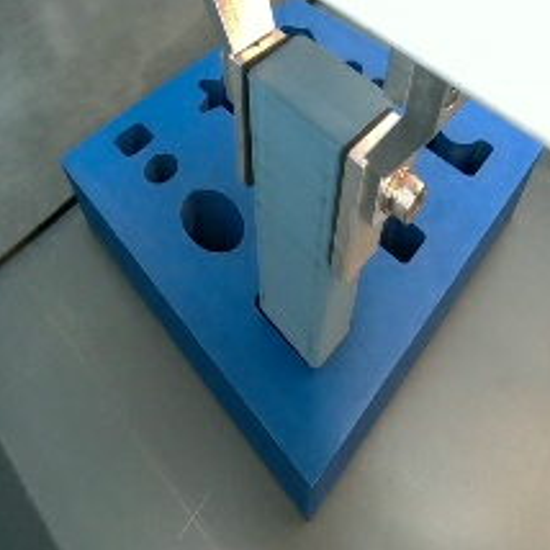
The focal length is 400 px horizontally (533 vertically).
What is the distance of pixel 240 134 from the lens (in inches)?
5.69

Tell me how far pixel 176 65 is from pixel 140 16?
4.0cm

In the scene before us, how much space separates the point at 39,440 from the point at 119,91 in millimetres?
217

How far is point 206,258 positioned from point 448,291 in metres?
0.132

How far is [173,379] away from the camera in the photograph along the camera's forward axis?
0.245 m

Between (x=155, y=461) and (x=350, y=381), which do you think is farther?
(x=155, y=461)

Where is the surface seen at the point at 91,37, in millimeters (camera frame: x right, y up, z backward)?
(-147, 143, -325)

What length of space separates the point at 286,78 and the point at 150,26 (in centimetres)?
27.9

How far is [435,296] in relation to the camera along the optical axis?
207 millimetres

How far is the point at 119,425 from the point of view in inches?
9.13

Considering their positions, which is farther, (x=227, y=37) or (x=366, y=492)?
(x=366, y=492)

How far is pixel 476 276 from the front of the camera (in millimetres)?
272

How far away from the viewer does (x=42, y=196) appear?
12.02 inches

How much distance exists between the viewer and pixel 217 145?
0.268m

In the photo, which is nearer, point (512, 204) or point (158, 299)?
point (158, 299)

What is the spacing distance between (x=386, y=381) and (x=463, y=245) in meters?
0.078

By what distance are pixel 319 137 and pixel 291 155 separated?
0.015 metres

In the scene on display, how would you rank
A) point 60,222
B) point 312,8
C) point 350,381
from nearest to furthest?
point 350,381 → point 60,222 → point 312,8

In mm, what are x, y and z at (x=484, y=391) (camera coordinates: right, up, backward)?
(123, -52, -233)

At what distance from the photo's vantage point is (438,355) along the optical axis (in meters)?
0.245

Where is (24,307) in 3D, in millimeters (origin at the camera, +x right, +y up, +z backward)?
(-172, -17, -274)

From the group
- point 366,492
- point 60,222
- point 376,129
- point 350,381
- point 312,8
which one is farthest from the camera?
point 312,8

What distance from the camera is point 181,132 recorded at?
27.6cm
